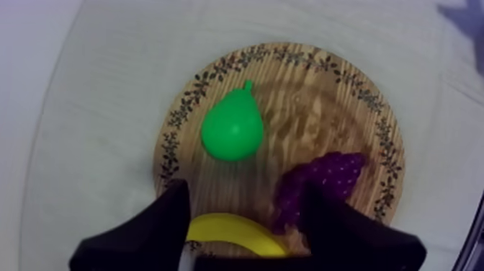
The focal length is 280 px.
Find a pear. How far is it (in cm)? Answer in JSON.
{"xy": [232, 125], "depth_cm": 29.4}
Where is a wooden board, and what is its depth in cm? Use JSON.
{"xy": [326, 113], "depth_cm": 34.6}
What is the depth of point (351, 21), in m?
0.35
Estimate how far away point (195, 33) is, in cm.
36.3
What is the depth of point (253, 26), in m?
0.36
